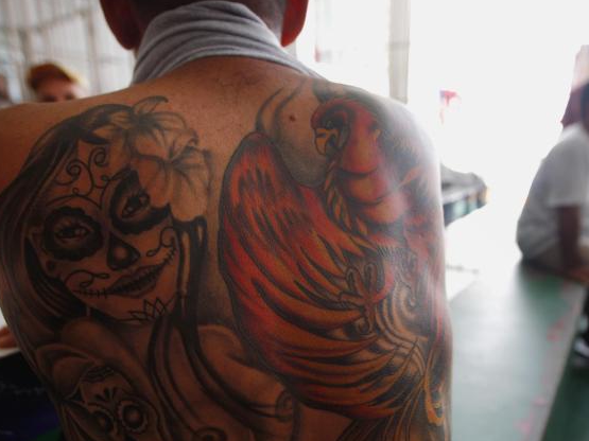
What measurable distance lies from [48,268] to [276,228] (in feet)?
0.91

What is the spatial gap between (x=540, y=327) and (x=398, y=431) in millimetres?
1443

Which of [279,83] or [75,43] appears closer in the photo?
[279,83]

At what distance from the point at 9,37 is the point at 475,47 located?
132 inches

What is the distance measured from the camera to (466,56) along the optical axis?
3.60m

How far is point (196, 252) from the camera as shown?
1.79 feet

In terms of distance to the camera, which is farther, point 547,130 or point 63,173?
point 547,130

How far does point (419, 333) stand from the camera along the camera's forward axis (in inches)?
24.5

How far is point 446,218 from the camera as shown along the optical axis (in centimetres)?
330

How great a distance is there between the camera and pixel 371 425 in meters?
0.57

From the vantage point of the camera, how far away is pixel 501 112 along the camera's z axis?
3.77 m

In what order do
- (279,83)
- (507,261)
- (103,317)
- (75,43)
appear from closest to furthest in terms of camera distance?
(103,317) < (279,83) < (507,261) < (75,43)

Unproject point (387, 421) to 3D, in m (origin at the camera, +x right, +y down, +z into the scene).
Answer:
(0.13, 0.27, 0.58)

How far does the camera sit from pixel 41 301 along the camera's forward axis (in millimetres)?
557

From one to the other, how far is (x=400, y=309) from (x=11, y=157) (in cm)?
54

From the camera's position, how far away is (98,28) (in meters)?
4.24

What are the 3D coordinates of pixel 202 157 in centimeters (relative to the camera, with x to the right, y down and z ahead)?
(-11, -8, 58)

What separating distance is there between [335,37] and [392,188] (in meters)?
3.31

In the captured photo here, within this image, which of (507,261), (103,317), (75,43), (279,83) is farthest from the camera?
(75,43)

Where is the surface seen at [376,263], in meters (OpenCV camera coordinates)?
(0.11, 0.06, 0.60)

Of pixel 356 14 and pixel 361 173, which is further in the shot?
pixel 356 14

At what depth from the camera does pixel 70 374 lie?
22.0 inches

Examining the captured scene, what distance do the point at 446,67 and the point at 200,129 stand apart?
11.7ft
